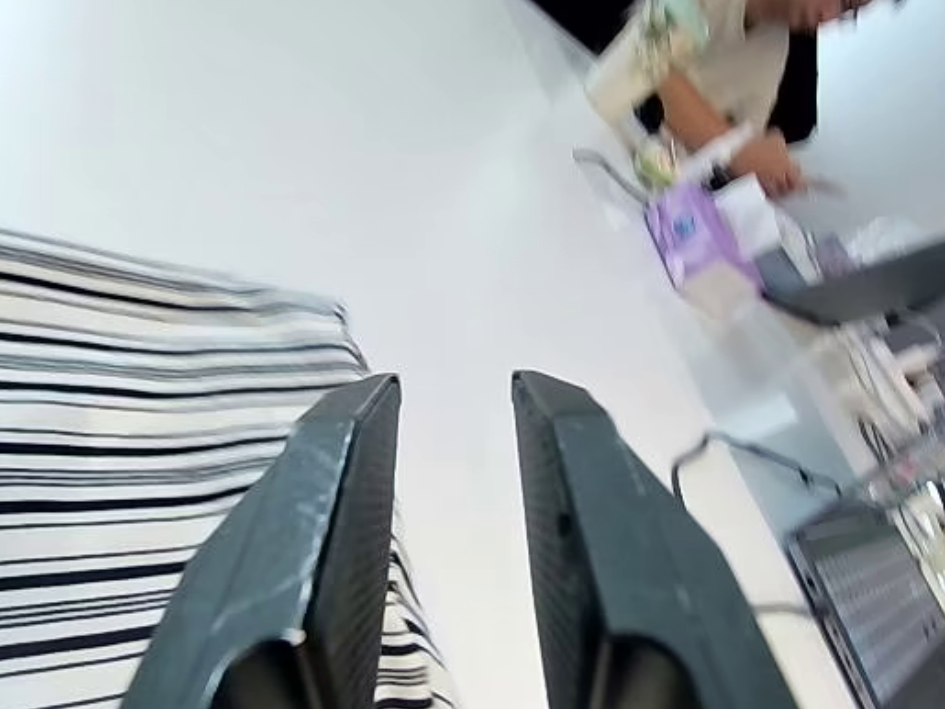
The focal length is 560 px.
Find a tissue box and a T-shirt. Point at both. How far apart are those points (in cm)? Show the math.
Tissue box: pixel (709, 269), depth ≈ 62.2 cm
T-shirt: pixel (736, 72), depth ≈ 118.5 cm
Offset in the image plane ≈ 58.6 cm
Depth offset = 118.5 − 62.2 = 56.3 cm
Total distance = √(offset in the image plane² + depth offset²) = √(58.6² + 56.3²) = 81.3 cm
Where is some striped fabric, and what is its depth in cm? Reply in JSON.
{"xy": [85, 403], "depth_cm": 18.3}
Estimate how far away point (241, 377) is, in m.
0.225
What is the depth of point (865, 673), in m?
0.448
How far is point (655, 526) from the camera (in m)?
0.061
